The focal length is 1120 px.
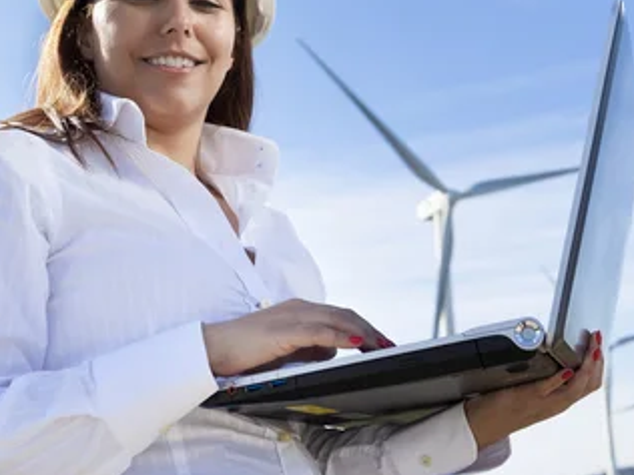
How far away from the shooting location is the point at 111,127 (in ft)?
7.86

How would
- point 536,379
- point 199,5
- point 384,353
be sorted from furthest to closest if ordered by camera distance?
1. point 199,5
2. point 536,379
3. point 384,353

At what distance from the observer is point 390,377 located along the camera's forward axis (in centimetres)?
180

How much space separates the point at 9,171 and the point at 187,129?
2.31 ft

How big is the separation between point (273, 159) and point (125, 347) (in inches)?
43.6

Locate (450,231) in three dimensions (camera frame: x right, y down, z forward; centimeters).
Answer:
(274, -12, 2287)

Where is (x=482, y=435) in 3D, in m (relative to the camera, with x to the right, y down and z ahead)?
(0.36, 0.43, 2.43)

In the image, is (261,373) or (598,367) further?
(598,367)

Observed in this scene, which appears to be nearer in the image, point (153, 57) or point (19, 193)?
point (19, 193)

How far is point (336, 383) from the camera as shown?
1809 mm

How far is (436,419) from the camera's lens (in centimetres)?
245

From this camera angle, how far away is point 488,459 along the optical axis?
2.48m

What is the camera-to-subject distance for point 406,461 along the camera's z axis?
2.47 meters

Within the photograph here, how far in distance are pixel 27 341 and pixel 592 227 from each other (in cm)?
99

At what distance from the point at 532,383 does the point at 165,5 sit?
3.74 ft

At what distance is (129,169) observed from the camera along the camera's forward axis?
2363 mm

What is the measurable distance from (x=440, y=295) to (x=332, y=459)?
1718 centimetres

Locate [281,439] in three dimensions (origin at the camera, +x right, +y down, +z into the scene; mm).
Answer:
(-66, 389, 2179)

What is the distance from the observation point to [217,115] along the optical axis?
3.06m

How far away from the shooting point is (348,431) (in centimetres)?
254

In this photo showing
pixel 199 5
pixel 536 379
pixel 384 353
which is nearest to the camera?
pixel 384 353

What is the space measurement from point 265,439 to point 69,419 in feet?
1.53

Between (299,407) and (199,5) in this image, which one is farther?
(199,5)
